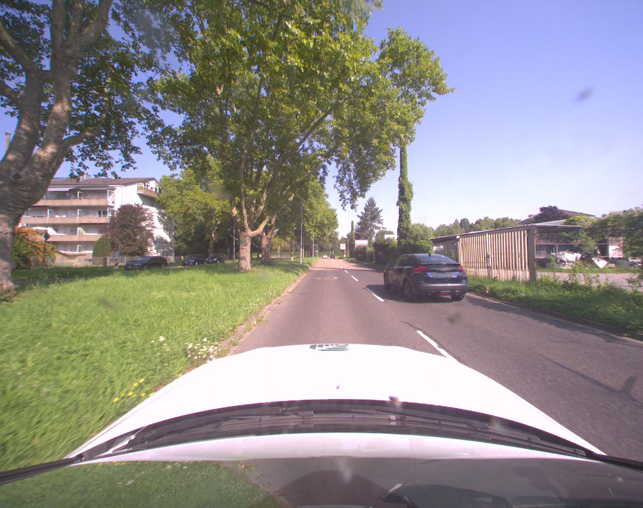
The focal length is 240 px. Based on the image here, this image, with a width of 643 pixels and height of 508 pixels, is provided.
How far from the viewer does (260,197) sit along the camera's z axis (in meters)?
12.9

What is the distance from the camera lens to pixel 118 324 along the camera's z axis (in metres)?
3.92

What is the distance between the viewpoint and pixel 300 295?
926cm

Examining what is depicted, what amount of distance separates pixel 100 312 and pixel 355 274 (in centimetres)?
1531

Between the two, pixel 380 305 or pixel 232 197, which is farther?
pixel 232 197

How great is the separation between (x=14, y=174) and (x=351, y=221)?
225 ft

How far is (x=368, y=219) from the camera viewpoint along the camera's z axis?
72017 mm

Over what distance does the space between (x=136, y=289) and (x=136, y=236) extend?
116ft

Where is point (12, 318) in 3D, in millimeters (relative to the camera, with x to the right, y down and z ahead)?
(-5282, 1096, 4049)

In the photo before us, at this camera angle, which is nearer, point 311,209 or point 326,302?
point 326,302

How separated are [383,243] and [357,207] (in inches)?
222

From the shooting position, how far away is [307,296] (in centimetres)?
883

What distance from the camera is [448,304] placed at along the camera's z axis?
23.2 ft

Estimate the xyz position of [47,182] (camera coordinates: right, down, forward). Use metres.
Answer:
(-7.02, -1.75, 6.07)

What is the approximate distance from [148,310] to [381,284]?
9739 mm

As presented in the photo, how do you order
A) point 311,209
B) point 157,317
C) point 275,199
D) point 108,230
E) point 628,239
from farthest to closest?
1. point 108,230
2. point 311,209
3. point 275,199
4. point 628,239
5. point 157,317

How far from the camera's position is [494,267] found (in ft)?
31.4

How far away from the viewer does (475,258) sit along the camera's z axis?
426 inches

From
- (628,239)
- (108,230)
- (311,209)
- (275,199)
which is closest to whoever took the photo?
(628,239)

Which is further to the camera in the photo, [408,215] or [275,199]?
[408,215]

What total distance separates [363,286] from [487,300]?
517 centimetres

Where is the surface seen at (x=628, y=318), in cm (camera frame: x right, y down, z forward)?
(559, 120, 445)

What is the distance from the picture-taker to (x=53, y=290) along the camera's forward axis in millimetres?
6495
